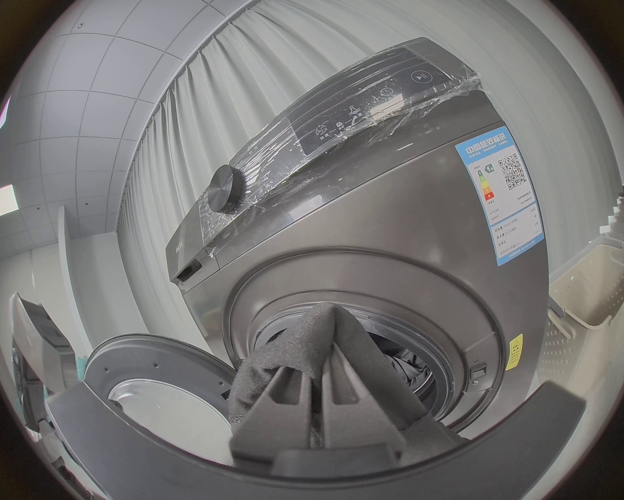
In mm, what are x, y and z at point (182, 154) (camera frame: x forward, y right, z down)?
(988, -1003, -729)

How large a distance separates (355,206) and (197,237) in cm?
24.1

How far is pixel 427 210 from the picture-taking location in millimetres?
122

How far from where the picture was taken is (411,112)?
102 millimetres

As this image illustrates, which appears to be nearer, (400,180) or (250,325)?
(400,180)

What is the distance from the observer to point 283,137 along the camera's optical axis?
0.512 ft

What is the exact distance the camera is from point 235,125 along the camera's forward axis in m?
0.793

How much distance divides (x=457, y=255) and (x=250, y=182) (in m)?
0.219

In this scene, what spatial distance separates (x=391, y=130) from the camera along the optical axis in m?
0.114

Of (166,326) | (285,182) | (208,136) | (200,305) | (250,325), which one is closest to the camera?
(285,182)

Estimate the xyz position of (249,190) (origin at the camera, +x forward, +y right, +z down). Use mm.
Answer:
(177, -71, -66)

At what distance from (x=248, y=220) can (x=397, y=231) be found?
0.158 meters

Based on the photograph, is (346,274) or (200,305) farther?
(200,305)

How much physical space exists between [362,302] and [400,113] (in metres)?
0.181

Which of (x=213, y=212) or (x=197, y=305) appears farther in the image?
(x=197, y=305)

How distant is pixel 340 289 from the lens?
0.180 metres

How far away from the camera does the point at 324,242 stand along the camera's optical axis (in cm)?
16.3

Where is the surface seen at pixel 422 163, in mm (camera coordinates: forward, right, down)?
(114, 90, -70)

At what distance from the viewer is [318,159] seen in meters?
0.140

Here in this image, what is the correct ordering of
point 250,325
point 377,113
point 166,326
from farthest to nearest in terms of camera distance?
1. point 166,326
2. point 250,325
3. point 377,113

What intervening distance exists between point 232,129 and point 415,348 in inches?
46.83

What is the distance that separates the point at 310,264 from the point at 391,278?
0.084 meters

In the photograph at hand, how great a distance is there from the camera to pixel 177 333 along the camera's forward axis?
4.992 feet
